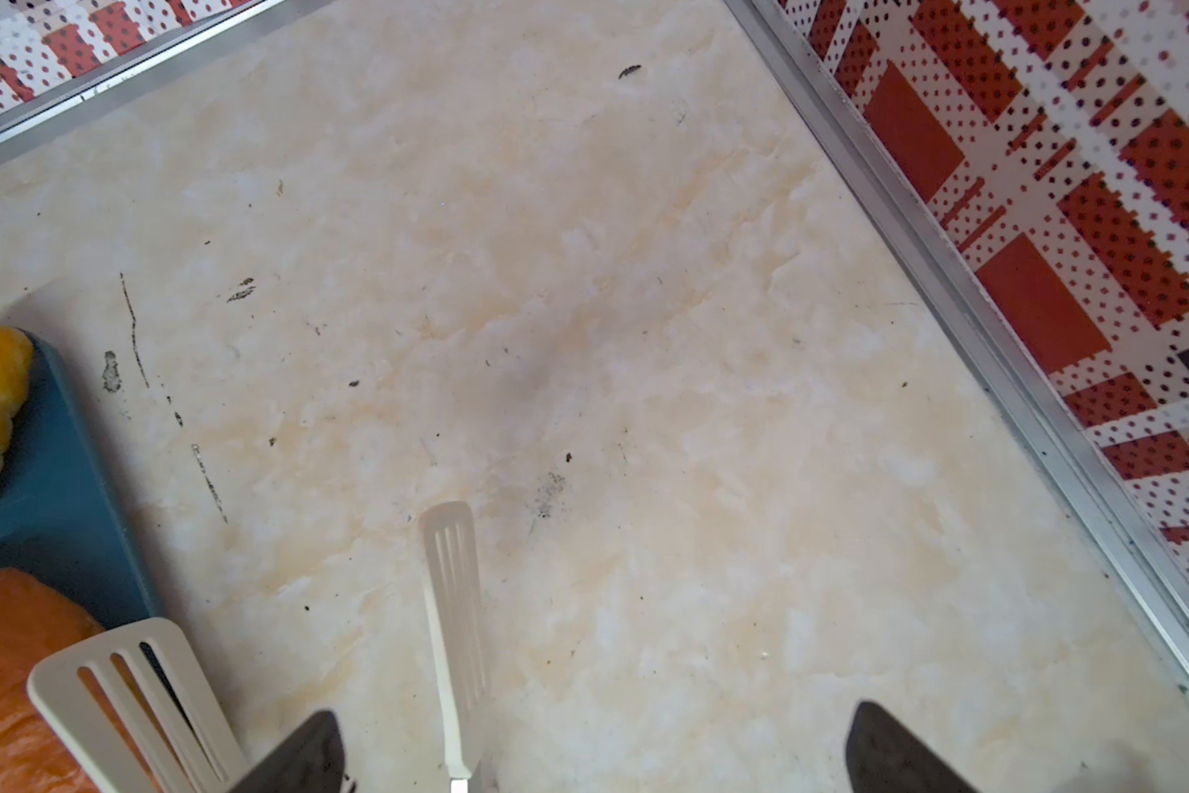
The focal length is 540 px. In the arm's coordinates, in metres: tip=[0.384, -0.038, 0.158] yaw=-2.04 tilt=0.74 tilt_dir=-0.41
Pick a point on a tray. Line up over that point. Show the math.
Tray: at (51, 530)
Going straight down, the gripper lands at: (603, 656)
Offset right in the picture: about -0.259 m
Offset up in the picture: about 0.053 m
Picture right, in the arm's axes = (cos(yaw), sin(yaw)) = (cos(-2.04), sin(-2.04)) = (-0.452, -0.892)
Picture up, in the arm's axes = (-sin(yaw), cos(yaw)) = (0.892, -0.452)
Move = offset right * picture right + offset up * picture up = -0.259 * (-0.452, -0.892) + 0.053 * (0.892, -0.452) = (0.164, 0.207) m
Goal = tip + move = (0.384, -0.038) + (0.164, 0.207) = (0.548, 0.169) m
Distance to move = sqrt(0.164^2 + 0.207^2) = 0.264 m
Lined up before moving (within 0.02 m)? 0.264 >= 0.02, so no
